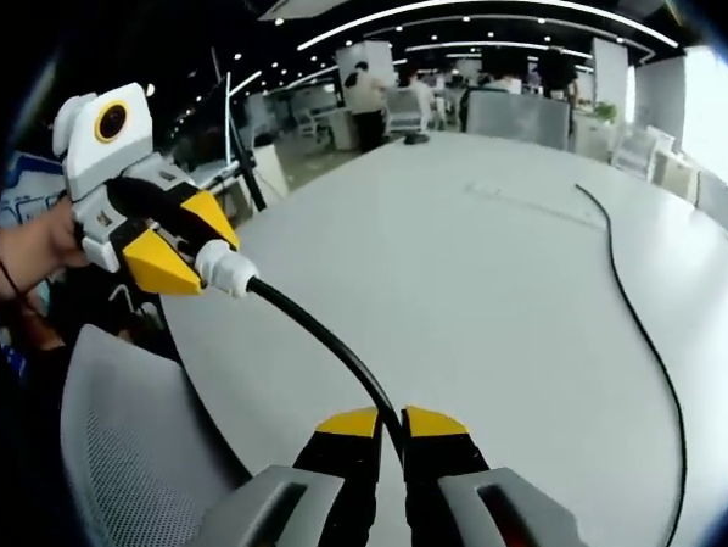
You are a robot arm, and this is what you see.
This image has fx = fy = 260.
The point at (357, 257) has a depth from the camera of thirty-eight centimetres.
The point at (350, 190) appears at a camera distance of sixty centimetres.
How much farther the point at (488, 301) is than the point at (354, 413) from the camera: eighteen centimetres.
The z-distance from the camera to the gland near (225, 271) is ten centimetres.
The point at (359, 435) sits eight centimetres from the camera.
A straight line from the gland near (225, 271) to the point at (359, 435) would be nine centimetres long.
